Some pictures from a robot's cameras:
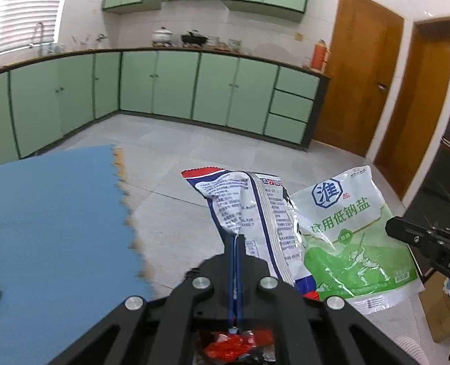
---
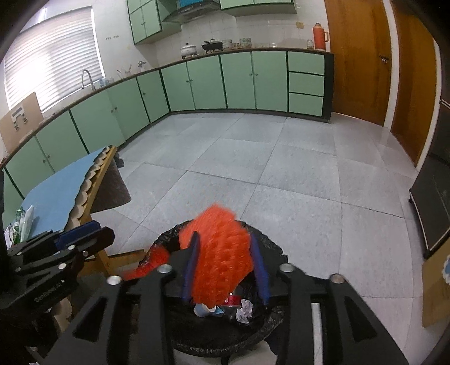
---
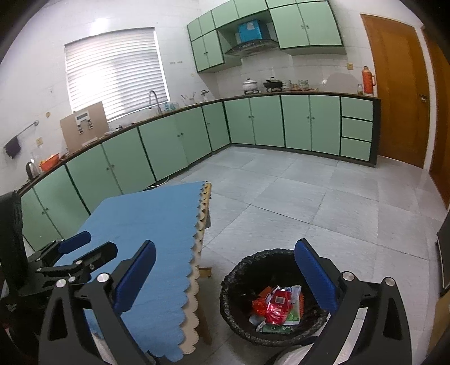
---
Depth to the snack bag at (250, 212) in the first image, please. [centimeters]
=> 13
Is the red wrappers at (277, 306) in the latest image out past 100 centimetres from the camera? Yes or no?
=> no
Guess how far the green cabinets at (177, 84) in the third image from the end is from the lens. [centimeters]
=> 192
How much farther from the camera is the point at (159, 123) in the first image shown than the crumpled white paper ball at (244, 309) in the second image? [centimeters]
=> 163
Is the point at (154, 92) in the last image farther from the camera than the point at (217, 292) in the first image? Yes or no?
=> yes
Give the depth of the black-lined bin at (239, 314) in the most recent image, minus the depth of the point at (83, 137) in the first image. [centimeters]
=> -115
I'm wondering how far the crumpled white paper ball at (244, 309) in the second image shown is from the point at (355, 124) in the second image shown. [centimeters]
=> 211
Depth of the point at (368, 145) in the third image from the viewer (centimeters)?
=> 133
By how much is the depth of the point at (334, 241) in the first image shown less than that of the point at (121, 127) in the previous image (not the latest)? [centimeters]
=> 147
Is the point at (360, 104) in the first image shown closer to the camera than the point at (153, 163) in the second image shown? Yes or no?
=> no
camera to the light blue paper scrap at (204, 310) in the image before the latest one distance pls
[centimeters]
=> 41
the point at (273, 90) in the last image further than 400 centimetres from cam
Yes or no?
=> no
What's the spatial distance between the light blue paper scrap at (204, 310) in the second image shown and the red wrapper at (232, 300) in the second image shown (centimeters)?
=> 9
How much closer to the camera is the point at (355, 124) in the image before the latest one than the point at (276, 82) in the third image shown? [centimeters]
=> 39
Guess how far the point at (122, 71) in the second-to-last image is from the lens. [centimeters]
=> 174
